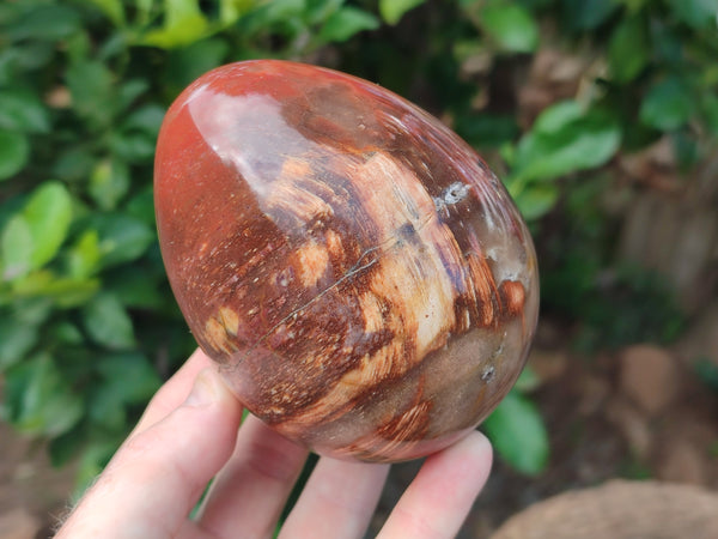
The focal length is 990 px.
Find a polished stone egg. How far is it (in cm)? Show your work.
Location: (341, 258)
Endpoints: (190, 85), (481, 419)
Size in pixels = √((481 - 190)² + (419 - 85)²) = 443 px
True size ≈ 10.3 cm
Distance from the camera = focal length × true size / size in pixels = 990 × 10.3 / 443 = 23.0 cm
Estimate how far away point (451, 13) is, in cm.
33.5
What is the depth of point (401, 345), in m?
0.226
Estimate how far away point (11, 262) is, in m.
0.253
